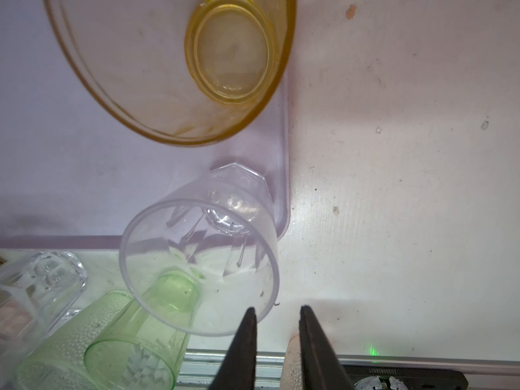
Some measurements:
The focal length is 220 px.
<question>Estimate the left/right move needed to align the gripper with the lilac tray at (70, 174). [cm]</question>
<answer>17.9 to the left</answer>
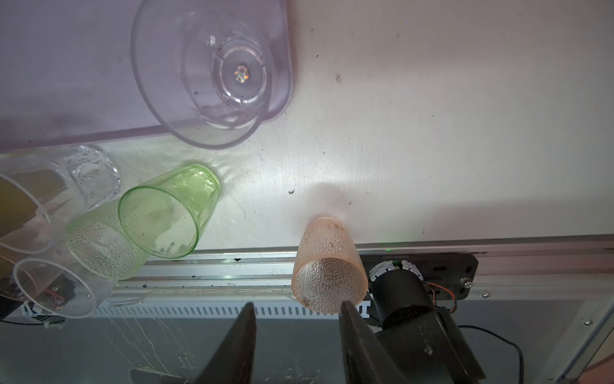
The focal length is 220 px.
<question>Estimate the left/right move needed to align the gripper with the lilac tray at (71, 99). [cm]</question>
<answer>23.3 to the left</answer>
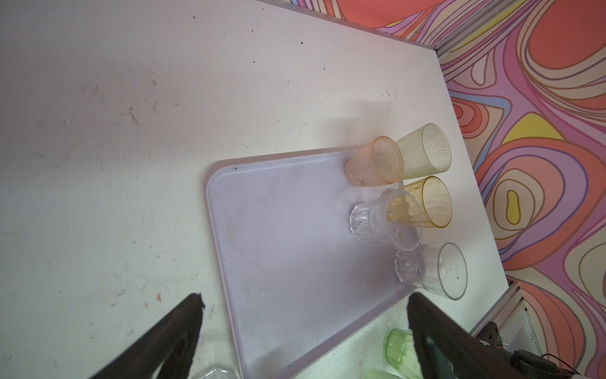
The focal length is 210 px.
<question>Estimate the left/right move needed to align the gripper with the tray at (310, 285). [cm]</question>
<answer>1.2 to the right</answer>
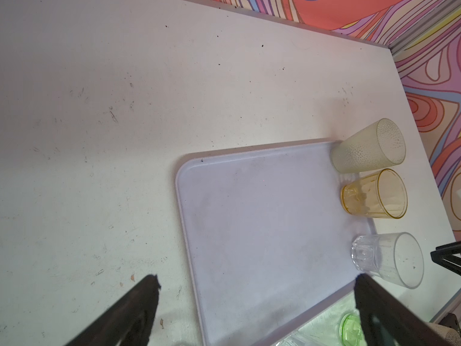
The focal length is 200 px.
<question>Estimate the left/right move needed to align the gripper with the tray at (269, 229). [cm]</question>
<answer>2.6 to the right</answer>
